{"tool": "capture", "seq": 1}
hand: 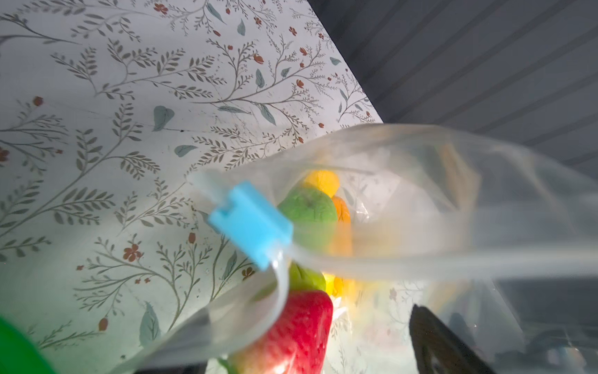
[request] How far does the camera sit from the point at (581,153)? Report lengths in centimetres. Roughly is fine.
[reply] 37 cm
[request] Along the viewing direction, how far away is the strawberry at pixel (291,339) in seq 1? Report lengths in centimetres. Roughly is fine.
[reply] 13 cm
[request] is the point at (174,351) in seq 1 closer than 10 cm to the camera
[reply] Yes
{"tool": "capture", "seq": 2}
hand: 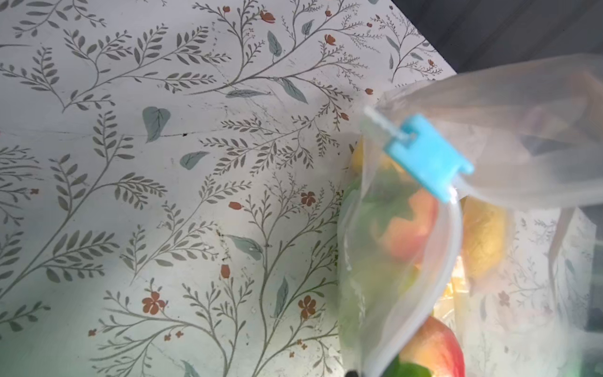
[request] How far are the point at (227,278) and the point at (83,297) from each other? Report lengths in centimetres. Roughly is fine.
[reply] 8 cm
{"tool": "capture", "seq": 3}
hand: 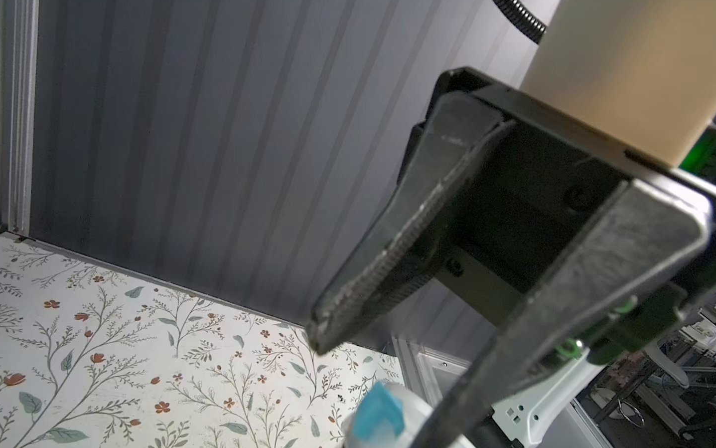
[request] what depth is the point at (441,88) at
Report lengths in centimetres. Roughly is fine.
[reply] 13 cm
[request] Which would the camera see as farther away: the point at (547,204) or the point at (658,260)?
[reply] The point at (547,204)
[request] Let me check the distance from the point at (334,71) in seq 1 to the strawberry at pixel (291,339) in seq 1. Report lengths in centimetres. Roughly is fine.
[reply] 45 cm
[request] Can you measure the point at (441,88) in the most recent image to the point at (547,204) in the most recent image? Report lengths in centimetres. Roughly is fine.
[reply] 5 cm
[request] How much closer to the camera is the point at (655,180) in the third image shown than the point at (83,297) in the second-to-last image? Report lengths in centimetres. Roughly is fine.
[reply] 13 cm
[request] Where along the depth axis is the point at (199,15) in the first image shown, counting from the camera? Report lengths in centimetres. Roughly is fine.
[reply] 33 cm
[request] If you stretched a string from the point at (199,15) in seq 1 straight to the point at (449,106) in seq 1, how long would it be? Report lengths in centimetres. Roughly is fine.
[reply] 47 cm
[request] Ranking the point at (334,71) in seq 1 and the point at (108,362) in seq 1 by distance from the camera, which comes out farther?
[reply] The point at (334,71) in seq 1
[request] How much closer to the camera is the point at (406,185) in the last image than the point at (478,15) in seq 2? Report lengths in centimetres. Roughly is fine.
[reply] 37 cm
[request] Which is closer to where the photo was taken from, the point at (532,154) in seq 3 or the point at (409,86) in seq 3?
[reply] The point at (532,154) in seq 3
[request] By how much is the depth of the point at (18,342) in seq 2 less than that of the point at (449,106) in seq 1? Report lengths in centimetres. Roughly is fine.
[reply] 26 cm
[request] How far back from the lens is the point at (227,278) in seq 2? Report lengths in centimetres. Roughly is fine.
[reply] 25 cm
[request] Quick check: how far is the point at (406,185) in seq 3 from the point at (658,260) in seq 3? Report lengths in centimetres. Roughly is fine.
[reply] 6 cm
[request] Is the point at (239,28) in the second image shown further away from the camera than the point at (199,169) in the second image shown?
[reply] Yes
